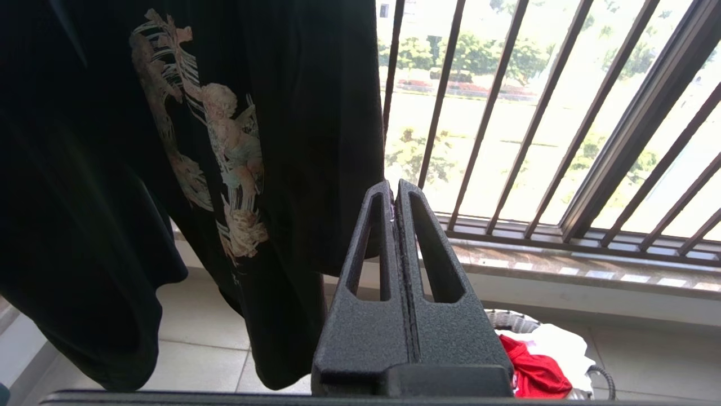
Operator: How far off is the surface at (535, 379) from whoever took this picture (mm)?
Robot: 814 millimeters
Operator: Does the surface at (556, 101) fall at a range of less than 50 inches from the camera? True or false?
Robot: true
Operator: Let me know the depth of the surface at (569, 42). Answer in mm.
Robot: 811 millimeters
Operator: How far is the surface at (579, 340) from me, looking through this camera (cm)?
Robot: 91.6 centimeters
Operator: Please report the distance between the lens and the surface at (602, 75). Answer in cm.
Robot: 87.0 centimeters
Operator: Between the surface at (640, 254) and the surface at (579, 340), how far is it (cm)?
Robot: 50.7 centimeters
